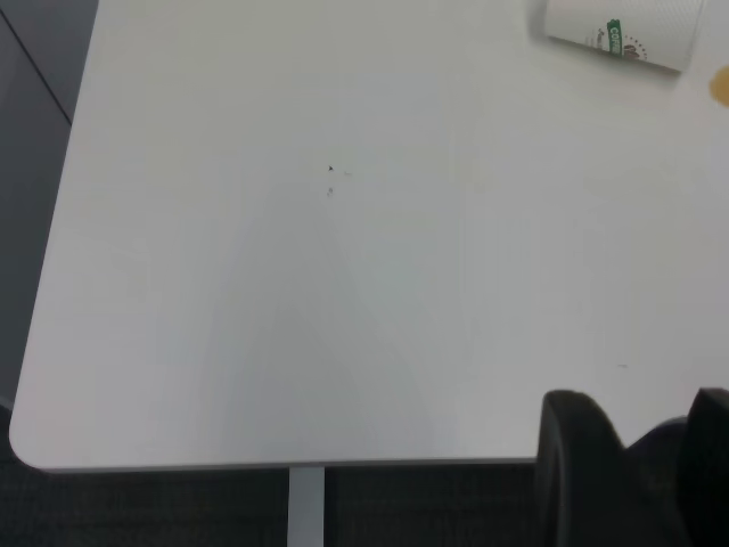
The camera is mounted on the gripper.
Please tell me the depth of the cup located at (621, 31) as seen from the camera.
Around 0.581 m
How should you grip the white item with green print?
Grip it gently around its sides so it doesn't get crushed.
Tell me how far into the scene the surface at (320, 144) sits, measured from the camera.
Around 0.583 m
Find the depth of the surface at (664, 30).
Around 0.567 m
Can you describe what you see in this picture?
I see a mostly empty white tabletop with a white cup with green markings at the top edge, part of a round tan object at the right edge, and dark gripper fingers at the lower right.
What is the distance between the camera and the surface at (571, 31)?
Around 0.608 m
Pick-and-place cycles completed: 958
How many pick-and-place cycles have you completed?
I have completed 958 pick-and-place cycles.
